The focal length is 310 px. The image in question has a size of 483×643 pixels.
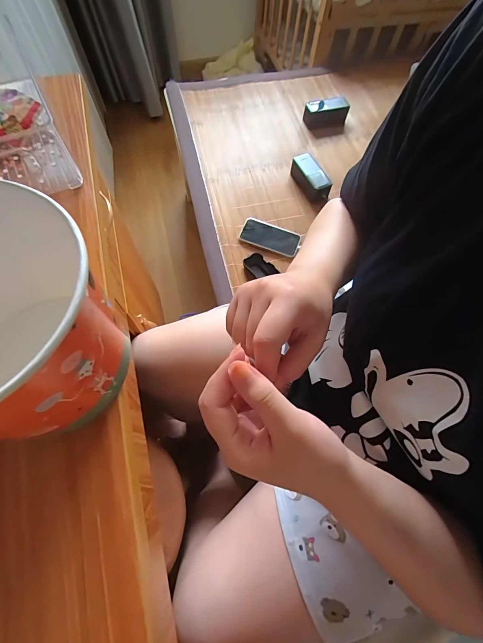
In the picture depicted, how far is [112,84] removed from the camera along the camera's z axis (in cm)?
135.4

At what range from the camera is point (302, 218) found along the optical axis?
2.606ft

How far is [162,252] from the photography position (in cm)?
126.9

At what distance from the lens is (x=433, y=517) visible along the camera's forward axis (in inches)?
10.16

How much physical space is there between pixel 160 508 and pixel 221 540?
0.110 metres

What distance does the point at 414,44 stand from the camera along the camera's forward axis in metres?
1.171

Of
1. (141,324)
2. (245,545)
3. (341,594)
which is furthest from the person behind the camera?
(141,324)

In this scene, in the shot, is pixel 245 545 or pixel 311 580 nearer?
pixel 311 580

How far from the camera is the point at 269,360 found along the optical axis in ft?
0.721

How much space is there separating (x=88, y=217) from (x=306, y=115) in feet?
2.853

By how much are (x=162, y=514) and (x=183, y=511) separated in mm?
33

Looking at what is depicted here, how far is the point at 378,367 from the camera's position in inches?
12.22

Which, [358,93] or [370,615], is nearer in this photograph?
[370,615]

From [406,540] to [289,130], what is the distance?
105.1 centimetres

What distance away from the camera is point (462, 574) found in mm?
251

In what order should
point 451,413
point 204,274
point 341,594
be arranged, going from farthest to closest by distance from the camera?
point 204,274 → point 341,594 → point 451,413

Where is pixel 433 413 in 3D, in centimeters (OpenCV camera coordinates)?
(16.5, 7.9, 26.1)

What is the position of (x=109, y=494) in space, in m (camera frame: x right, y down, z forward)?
(-0.104, 0.137, 0.242)

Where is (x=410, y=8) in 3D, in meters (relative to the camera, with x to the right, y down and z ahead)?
(0.603, -1.121, 1.091)

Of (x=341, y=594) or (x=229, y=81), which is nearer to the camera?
(x=341, y=594)

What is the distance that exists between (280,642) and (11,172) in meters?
0.667

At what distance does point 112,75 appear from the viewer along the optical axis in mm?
1316

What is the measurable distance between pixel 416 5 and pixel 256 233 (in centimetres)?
112.3
